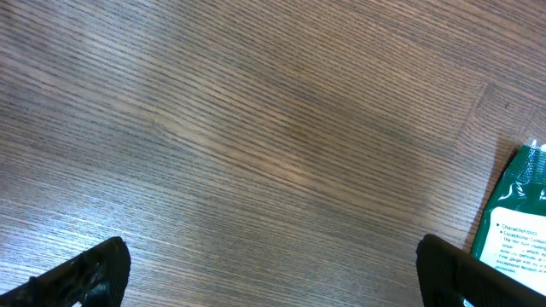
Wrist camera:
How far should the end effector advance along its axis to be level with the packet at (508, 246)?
2.6 in forward.
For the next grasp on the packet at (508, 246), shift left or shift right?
Confirmed: right.
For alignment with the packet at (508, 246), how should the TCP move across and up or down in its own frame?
Move the gripper 6.2 in right and 2.5 in down.
